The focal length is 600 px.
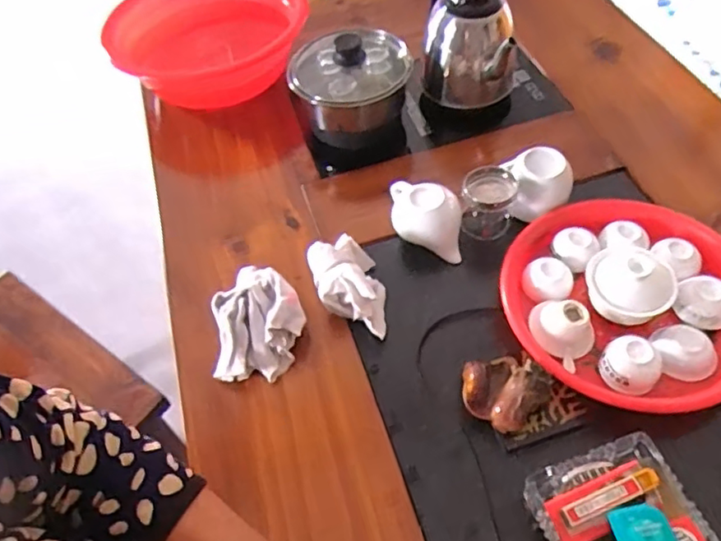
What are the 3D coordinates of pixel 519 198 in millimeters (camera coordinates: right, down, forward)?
(184, -83, 693)

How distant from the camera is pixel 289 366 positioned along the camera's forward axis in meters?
0.63

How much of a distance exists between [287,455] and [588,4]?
2.525 ft

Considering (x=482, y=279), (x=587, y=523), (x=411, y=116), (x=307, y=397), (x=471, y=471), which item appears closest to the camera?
(x=587, y=523)

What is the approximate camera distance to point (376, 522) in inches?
22.14

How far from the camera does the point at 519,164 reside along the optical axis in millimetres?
701

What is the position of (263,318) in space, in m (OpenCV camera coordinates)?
(-0.103, 0.051, 0.632)

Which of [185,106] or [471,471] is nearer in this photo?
[471,471]

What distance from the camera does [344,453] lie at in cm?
59.0

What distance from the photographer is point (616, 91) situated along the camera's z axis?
941mm

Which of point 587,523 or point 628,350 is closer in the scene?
point 587,523

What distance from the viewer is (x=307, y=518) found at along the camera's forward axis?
1.877ft

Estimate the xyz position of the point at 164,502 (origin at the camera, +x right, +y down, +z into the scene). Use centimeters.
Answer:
(-11.5, 13.6, 35.0)

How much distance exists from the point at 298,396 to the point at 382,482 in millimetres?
122

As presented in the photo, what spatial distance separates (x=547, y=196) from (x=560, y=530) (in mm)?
364

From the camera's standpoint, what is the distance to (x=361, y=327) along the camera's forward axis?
0.65 m

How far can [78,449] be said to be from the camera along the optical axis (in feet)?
1.14

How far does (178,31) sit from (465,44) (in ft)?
1.57

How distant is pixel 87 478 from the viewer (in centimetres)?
34.7

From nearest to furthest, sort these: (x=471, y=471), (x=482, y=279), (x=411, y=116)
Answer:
(x=471, y=471) → (x=482, y=279) → (x=411, y=116)

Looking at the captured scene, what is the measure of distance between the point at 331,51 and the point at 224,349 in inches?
17.16

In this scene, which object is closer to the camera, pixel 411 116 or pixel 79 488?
pixel 79 488

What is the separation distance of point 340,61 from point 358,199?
184 millimetres
